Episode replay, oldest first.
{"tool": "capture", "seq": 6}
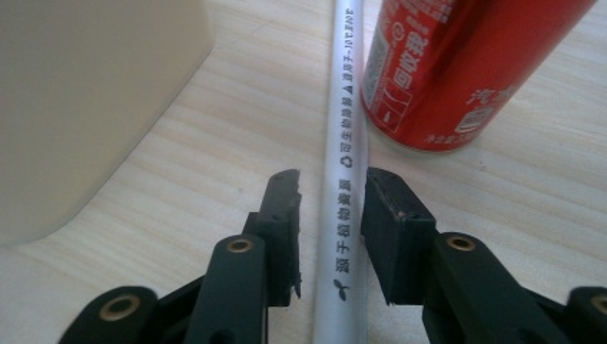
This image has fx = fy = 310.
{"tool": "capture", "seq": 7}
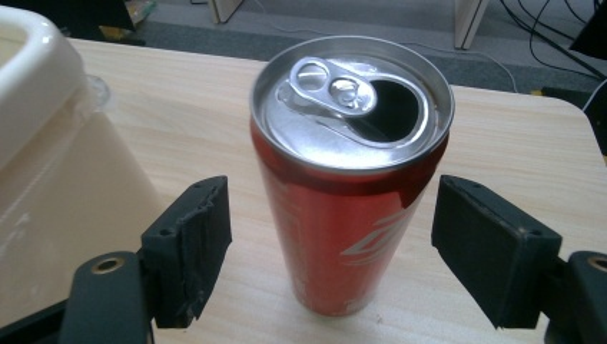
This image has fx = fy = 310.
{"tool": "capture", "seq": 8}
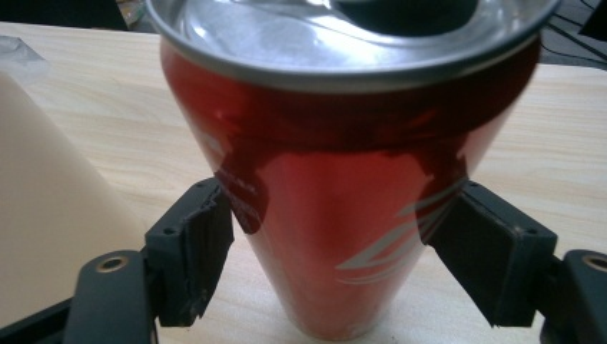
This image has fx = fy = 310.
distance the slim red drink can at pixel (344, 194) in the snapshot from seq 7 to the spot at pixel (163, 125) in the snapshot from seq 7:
26 centimetres.
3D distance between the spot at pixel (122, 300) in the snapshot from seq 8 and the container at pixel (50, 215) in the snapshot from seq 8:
9 centimetres.
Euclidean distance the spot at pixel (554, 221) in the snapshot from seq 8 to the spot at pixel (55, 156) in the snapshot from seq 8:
24 centimetres.
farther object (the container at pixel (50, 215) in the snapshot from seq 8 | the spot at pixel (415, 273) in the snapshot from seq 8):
The spot at pixel (415, 273) in the snapshot from seq 8.
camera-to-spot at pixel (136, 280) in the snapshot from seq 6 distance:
11 centimetres.
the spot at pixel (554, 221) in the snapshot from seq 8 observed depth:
17 centimetres.
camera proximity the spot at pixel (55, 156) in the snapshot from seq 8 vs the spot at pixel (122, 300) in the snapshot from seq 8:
The spot at pixel (122, 300) in the snapshot from seq 8.
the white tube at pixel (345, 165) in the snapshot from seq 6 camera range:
11 centimetres.
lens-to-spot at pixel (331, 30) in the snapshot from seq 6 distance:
17 centimetres.
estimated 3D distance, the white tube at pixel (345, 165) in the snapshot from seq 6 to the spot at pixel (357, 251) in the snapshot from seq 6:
3 centimetres.
